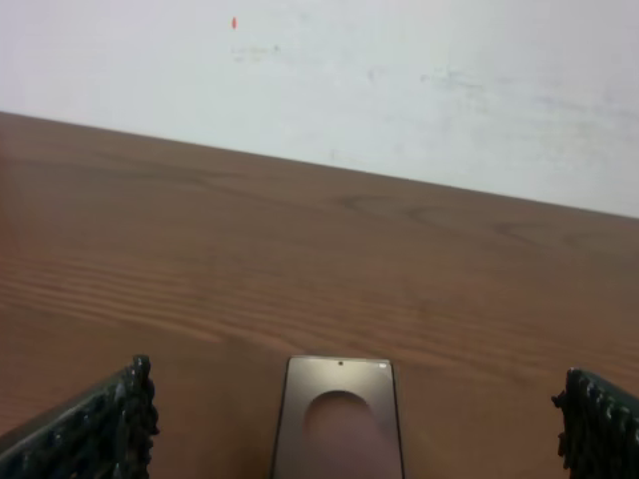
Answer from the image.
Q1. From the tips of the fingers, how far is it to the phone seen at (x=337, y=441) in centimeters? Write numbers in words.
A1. Twenty centimetres.

